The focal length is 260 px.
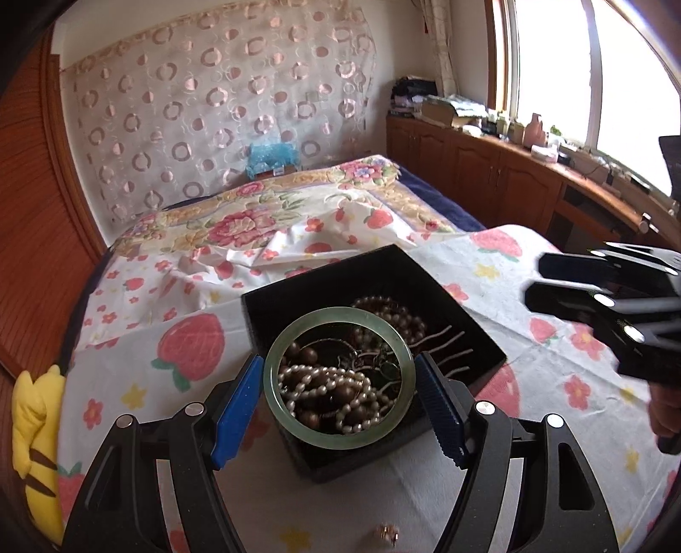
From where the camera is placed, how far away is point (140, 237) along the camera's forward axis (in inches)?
34.60

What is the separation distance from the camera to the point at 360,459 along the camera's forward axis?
0.361 ft

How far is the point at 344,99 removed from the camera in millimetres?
1580

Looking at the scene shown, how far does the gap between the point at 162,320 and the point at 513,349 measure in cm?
63.8

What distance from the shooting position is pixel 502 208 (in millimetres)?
1185

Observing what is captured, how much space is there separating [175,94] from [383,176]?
1512 millimetres

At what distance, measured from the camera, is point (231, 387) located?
8.7cm

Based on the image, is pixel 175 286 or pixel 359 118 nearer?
pixel 175 286

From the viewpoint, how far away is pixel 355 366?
17.4 centimetres

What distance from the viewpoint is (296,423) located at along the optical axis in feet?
0.336

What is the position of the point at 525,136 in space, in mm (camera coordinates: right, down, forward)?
(1074, -889, 1037)

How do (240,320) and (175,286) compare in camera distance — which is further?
(175,286)

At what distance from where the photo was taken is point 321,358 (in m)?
0.185

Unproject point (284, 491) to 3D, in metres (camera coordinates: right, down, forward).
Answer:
(-0.035, 0.128, 0.127)

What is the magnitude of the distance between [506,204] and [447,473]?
1437mm

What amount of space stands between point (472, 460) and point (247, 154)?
2.041 m

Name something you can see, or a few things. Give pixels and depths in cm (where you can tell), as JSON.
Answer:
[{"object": "blue bag", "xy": [272, 155], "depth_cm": 167.6}, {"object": "yellow plush toy", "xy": [33, 443]}, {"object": "circle-patterned curtain", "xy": [212, 106], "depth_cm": 130.1}, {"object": "floral blanket", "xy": [255, 217], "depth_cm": 97.9}, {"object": "pale green bangle", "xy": [338, 378]}, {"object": "black box", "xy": [476, 335], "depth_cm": 14.4}]

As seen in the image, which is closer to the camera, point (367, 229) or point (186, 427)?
point (186, 427)
